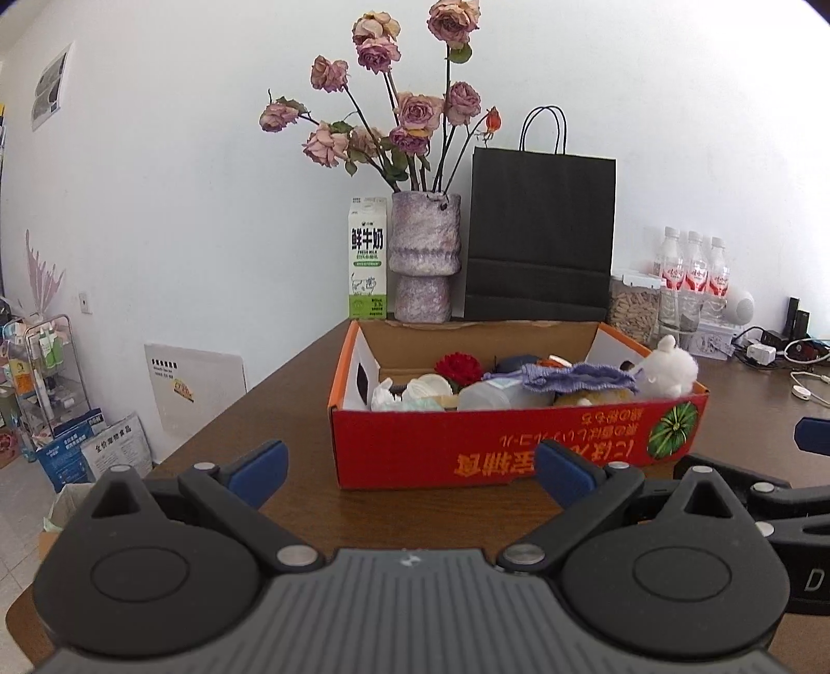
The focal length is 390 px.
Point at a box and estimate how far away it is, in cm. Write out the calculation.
Location: (367, 214)
Endpoints: (349, 258), (386, 258)
Size in pixels = 386 − 349 = 37 px
Real size ≈ 6.9 cm
Depth = focal length × real size ÷ size in pixels = 390 × 6.9 ÷ 37 = 72.7 cm
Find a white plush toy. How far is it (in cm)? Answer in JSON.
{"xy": [667, 373], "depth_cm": 26.1}
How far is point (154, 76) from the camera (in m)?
0.750
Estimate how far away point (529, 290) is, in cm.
64.5
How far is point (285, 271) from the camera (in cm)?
85.7
